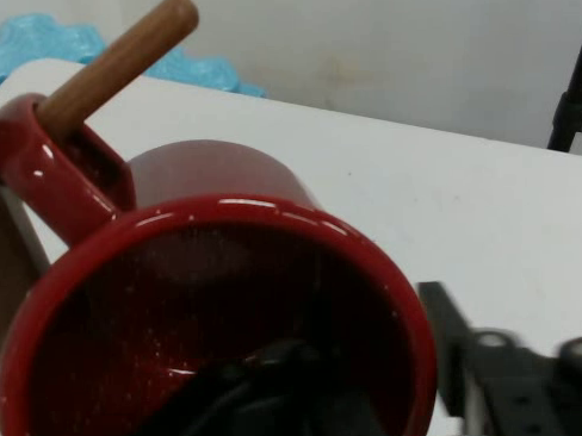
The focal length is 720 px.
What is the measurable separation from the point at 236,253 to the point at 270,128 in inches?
14.26

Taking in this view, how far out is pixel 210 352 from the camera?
8.95 inches

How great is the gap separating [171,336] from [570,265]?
0.34m

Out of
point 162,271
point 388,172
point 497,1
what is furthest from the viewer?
point 497,1

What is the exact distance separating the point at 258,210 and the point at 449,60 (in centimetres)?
90.4

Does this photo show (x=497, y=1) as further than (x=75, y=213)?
Yes

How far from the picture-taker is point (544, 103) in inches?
40.10

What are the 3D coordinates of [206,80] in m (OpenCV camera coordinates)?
(-0.087, -0.143, 0.751)

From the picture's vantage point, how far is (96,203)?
0.16 metres

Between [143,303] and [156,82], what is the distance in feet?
1.39

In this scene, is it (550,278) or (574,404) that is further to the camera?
(550,278)

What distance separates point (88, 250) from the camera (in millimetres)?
144

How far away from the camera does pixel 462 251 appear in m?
0.49

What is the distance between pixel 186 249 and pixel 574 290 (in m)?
0.33

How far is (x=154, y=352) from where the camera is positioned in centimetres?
22.0

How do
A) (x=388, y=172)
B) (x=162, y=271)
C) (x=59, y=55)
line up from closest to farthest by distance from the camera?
(x=162, y=271) < (x=388, y=172) < (x=59, y=55)

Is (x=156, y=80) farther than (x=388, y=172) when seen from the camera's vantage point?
Yes

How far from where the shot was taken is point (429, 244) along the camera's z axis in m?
0.49

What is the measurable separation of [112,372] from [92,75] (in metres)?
0.09

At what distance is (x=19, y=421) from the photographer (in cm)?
15.3

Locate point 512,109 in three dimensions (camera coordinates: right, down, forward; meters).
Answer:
(0.308, -0.152, 1.036)

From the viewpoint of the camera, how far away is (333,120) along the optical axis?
22.65 inches

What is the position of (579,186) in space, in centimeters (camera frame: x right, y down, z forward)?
(20.2, -2.2, 52.3)
